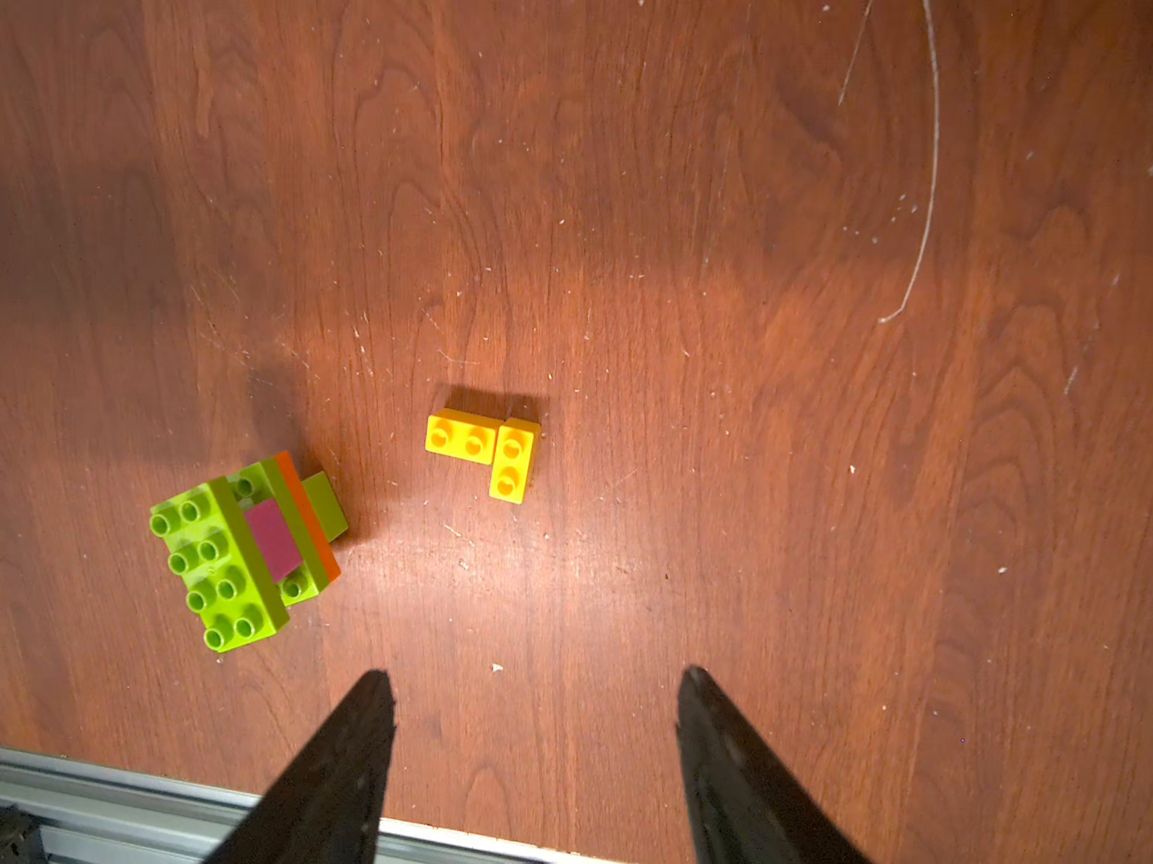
If the yellow lego brick near (x=520, y=433) should be pushed away from the green toy block near (x=198, y=523), do the fingers go on its right or left side in the camera image?
[A] right
[B] left
B
If you stood behind the lens, would the yellow lego brick near (x=520, y=433) be on your right compared to the green toy block near (x=198, y=523)?
[A] yes
[B] no
A
